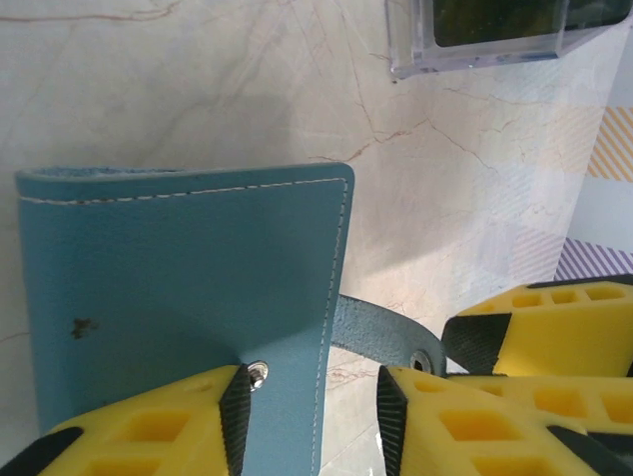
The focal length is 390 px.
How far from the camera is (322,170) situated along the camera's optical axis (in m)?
0.093

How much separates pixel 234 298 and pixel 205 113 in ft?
0.137

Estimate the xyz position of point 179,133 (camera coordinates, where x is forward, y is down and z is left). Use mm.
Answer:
(84, -23, 30)

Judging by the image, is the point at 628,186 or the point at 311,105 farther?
the point at 628,186

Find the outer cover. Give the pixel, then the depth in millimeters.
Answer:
(177, 267), 73 millimeters

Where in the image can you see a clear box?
(408, 37)

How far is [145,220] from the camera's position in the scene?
66 mm

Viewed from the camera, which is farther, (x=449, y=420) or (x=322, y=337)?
(x=322, y=337)

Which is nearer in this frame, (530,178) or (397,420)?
(397,420)

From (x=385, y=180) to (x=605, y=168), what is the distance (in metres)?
0.507

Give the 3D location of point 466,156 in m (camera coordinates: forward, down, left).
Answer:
(0.199, -0.041, -0.076)

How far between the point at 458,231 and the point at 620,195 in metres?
0.427

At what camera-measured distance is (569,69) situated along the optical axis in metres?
0.291

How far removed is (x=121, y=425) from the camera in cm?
6.4

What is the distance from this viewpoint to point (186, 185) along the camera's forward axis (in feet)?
0.228

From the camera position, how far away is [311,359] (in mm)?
113

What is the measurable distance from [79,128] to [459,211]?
0.187m

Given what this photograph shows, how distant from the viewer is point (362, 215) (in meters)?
0.145

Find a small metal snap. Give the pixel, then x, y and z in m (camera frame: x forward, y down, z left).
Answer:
[258,373], at (0.097, 0.034, 0.015)

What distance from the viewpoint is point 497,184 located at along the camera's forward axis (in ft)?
0.808
